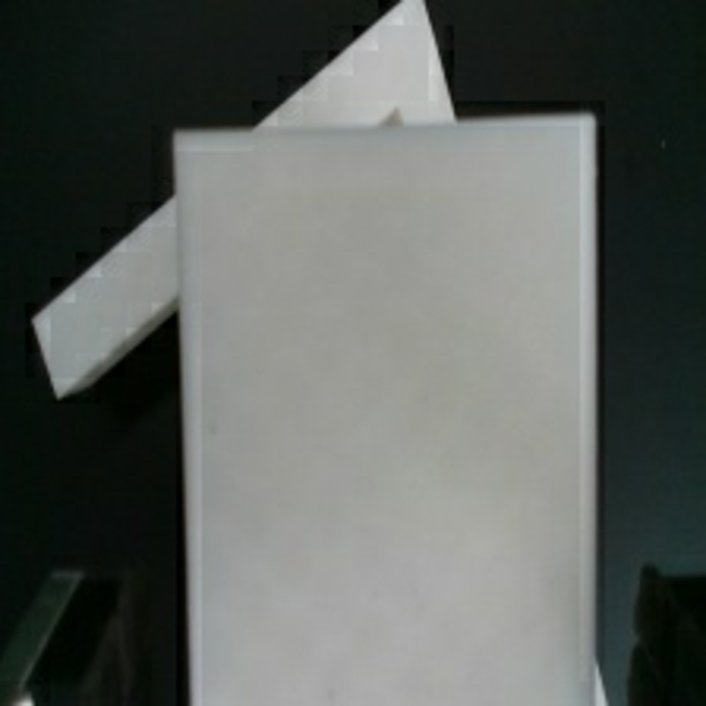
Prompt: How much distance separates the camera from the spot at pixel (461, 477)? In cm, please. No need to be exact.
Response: 7

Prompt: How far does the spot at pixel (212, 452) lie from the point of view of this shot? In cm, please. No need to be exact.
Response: 6

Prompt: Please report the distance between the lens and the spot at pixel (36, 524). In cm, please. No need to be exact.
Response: 23

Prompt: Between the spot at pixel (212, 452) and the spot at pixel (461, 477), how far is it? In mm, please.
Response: 33

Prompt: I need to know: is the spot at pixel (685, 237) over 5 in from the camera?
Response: Yes

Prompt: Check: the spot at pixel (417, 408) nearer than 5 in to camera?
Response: Yes

